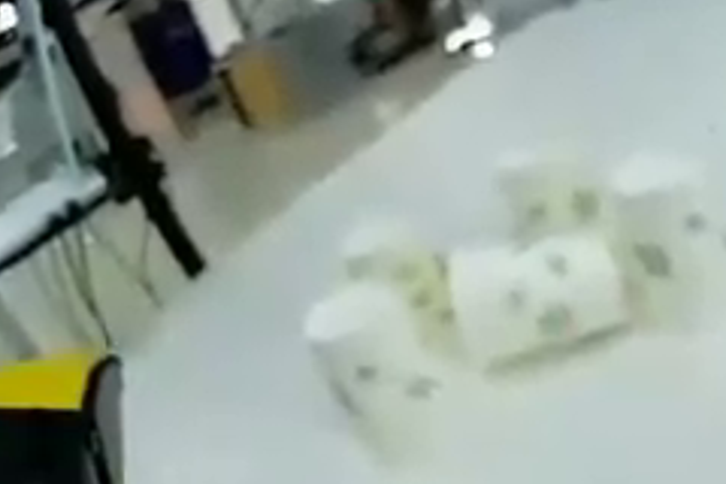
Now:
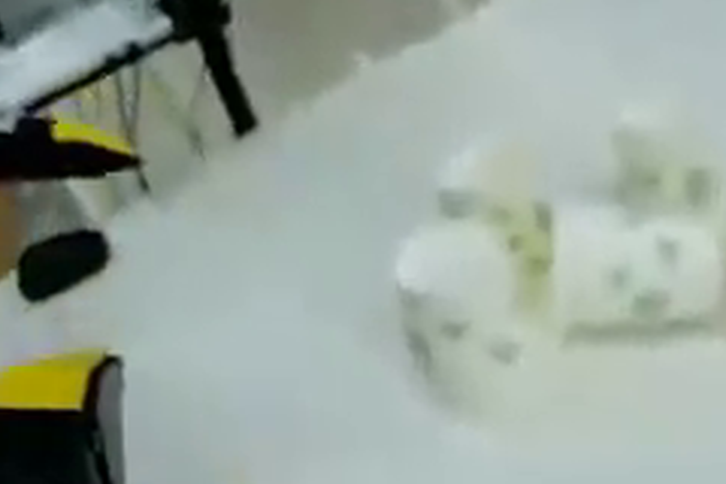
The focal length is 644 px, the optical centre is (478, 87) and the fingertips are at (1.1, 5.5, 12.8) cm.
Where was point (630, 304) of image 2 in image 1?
[536, 324]
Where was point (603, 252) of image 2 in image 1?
[498, 281]
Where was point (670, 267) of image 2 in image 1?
[563, 280]
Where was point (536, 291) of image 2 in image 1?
[453, 336]
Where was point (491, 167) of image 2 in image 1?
[391, 233]
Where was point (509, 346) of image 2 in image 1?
[423, 382]
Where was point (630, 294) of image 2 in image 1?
[532, 315]
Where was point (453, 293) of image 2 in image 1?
[359, 340]
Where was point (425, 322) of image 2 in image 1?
[341, 372]
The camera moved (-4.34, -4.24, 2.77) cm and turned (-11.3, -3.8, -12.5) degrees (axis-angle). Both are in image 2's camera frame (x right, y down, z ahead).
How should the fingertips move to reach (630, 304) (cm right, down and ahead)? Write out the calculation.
Match in image 1: (536, 324)
Lens distortion: large, but it mostly cancels out here
With the camera's turn undone = (536, 324) rotated by (11.3, 3.8, 12.5) degrees = (538, 201)
Shift in y = 201 - 304 = -103 px
Pixels from centre = 201 - 87 = 114 px
Depth = (focal length × move down - pixels from centre × move ahead) / shift = (644 × (-4.24) - 114 × 2.77) / (-103) = (-2730.56 - 315.78) / (-103) = -3046.34 / (-103) = 29.6 cm
Right of the camera ≈ 7.4 cm
Down from the camera ≈ 10.6 cm
Offset = (right, down, depth) - fingertips = (7.4, 10.6, 29.6) - (1.1, 5.5, 12.8) = (6.3, 5.1, 16.8) cm
Between the fingers? no
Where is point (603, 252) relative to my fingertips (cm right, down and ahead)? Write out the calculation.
Match in image 1: (498, 281)
Lens distortion: small
With the camera's turn undone = (498, 281) rotated by (11.3, 3.8, 12.5) degrees = (512, 154)
Shift in y = 154 - 252 = -98 px
Pixels from centre = 154 - 87 = 67 px
Depth = (focal length × move down - pixels from centre × move ahead) / shift = (644 × (-4.24) - 67 × 2.77) / (-98) = (-2730.56 - 185.59) / (-98) = -2916.15 / (-98) = 29.8 cm
Right of the camera ≈ 6.0 cm
Down from the camera ≈ 7.9 cm
Offset = (right, down, depth) - fingertips = (6.0, 7.9, 29.8) - (1.1, 5.5, 12.8) = (4.9, 2.4, 17.0) cm
Between the fingers? no
